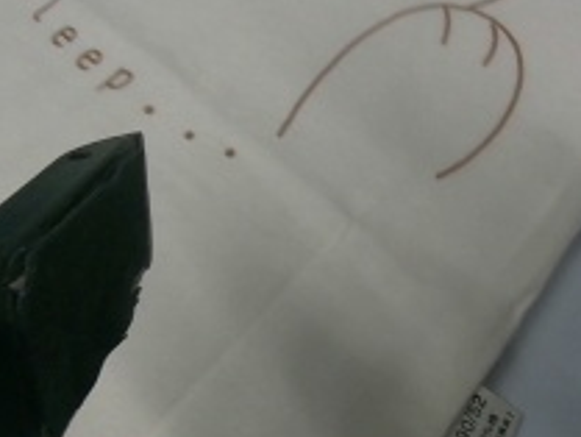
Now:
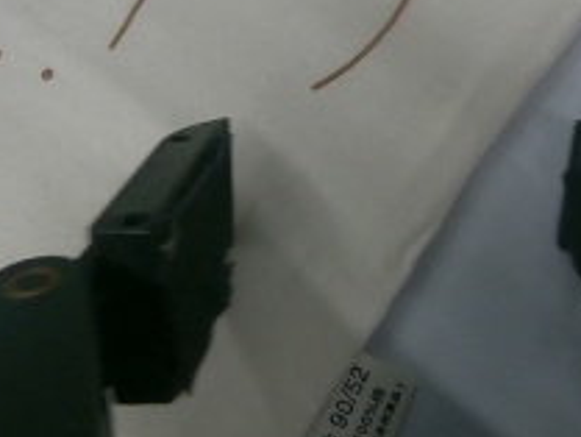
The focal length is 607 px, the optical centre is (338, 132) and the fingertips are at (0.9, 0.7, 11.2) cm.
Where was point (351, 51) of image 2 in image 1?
[466, 149]
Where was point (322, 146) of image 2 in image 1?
[445, 223]
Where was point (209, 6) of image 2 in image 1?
[354, 108]
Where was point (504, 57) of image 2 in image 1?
out of view
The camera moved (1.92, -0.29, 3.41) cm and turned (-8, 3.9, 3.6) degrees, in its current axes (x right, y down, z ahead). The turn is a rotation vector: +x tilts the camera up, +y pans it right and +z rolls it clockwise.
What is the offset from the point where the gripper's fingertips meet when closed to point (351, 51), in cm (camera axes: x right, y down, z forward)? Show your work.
Same point in image 1: (466, 149)
Lens distortion: small
Corrected for the turn = (466, 149) rotated by (8, -3.9, -3.6) degrees = (422, 58)
Shift in x = 422 - 351 = 71 px
Pixels from centre = 422 - 338 = 84 px
Depth = (focal length × move right - pixels from centre × move ahead) / shift = (607 × 1.92 - 84 × 3.41) / 71 = (1165.44 - 286.44) / 71 = 879 / 71 = 12.4 cm
Right of the camera = (x - centre x) × depth / focal length = (351 - 338) × 12.4 / 607 = 0.3 cm
Down from the camera = (y - centre y) × depth / focal length = (51 - 132) × 12.4 / 607 = -1.7 cm
Offset = (right, down, depth) - fingertips = (0.3, -1.7, 12.4) - (0.9, 0.7, 11.2) = (-0.6, -2.4, 1.2) cm
Between the fingers? no
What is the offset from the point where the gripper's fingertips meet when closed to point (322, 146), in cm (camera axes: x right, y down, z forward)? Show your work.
Same point in image 1: (445, 223)
Lens distortion: small
Corrected for the turn = (445, 223) rotated by (8, -3.9, -3.6) degrees = (405, 132)
Shift in x = 405 - 322 = 83 px
Pixels from centre = 405 - 338 = 67 px
Depth = (focal length × move right - pixels from centre × move ahead) / shift = (607 × 1.92 - 67 × 3.41) / 83 = (1165.44 - 228.47) / 83 = 936.97 / 83 = 11.3 cm
Right of the camera = (x - centre x) × depth / focal length = (322 - 338) × 11.3 / 607 = -0.3 cm
Down from the camera = (y - centre y) × depth / focal length = (146 - 132) × 11.3 / 607 = 0.3 cm
Offset = (right, down, depth) - fingertips = (-0.3, 0.3, 11.3) - (0.9, 0.7, 11.2) = (-1.2, -0.4, 0.1) cm
Between the fingers? yes
